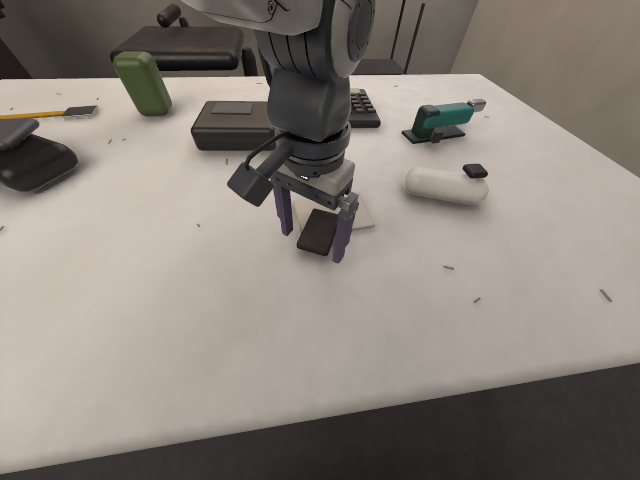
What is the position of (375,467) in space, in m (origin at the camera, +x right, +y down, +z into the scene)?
(0.180, 0.736, 0.764)

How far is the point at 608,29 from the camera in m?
1.163

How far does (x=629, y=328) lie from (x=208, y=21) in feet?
10.137

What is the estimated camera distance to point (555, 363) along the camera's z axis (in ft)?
0.944

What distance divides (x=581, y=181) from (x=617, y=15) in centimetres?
140.9

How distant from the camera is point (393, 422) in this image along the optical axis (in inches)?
32.98

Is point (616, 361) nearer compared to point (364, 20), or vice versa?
point (364, 20)

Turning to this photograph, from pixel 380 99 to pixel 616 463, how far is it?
1.437m

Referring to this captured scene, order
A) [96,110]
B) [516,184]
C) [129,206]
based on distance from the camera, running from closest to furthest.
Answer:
[129,206] → [516,184] → [96,110]

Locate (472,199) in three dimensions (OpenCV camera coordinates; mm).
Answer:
(278, -74, 431)

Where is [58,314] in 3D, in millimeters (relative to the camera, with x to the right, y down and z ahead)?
(-336, 96, 304)

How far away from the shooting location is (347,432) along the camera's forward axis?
0.816 meters

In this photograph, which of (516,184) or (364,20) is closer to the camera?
(364,20)

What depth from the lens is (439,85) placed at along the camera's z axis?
2.757ft

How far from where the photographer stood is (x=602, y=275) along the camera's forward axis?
1.208 ft

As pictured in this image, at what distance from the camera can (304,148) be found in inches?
7.73

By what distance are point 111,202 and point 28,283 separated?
0.166 m

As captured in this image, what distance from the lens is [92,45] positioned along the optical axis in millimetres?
2133

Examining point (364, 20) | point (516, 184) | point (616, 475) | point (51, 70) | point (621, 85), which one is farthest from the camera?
point (51, 70)

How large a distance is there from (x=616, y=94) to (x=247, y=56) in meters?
2.089

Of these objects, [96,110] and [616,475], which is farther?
[616,475]

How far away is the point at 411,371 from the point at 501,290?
0.626ft

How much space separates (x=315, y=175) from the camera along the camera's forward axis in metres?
0.221
